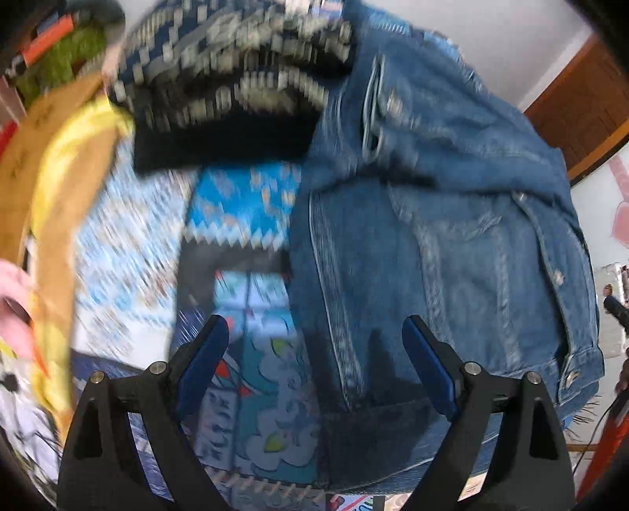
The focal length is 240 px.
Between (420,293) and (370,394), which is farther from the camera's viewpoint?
(420,293)

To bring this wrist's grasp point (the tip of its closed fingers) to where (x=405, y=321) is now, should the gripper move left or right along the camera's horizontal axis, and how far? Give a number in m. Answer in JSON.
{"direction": "right", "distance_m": 0.042}

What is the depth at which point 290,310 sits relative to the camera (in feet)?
0.59

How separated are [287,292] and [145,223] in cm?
14.7

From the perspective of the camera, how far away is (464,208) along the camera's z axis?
0.17 m

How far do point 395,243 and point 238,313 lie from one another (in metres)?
0.13

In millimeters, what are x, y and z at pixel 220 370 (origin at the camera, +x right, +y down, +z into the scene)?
(-69, 84, 151)

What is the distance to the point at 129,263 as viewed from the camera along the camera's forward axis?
0.17m

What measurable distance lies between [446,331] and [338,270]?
0.08 meters

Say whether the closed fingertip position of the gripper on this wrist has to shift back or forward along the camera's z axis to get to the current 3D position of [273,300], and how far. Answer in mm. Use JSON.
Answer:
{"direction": "forward", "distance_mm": 55}

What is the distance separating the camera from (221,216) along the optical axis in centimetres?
20.1

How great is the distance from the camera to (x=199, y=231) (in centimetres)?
19.2

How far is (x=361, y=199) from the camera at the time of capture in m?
0.18

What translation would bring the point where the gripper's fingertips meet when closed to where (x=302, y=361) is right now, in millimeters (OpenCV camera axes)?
(-9, 43, 33)

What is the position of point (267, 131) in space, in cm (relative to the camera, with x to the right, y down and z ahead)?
(-4.1, -10.6, 18.9)

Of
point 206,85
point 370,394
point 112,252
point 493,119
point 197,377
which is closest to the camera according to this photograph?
point 197,377

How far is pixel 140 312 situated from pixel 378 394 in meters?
0.20

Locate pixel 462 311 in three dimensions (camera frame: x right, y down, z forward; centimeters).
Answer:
(10.0, 3.9, 13.9)

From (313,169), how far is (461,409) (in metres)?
0.19

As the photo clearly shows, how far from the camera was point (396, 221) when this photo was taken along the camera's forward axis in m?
0.17

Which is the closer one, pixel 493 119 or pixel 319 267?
pixel 319 267

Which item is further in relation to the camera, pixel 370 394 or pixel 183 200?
pixel 183 200

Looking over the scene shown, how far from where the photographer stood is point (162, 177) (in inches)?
7.72

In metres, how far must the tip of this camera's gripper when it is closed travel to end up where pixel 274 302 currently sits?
0.06

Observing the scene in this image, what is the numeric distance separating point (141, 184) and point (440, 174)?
0.938ft

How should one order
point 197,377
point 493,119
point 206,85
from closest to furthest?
point 197,377, point 206,85, point 493,119

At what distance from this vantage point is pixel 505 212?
170 millimetres
